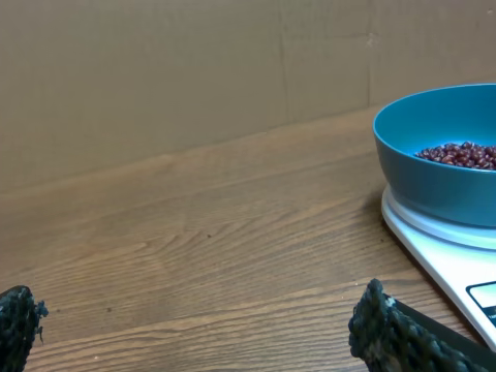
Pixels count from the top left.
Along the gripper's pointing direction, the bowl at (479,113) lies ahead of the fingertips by 25.8 centimeters.
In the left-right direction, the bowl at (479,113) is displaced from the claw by 27.6 centimeters right.
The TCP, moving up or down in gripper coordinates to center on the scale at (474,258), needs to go 9.0 centimeters down.
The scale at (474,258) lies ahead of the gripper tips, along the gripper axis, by 13.5 centimeters.
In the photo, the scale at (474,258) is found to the right of the gripper.
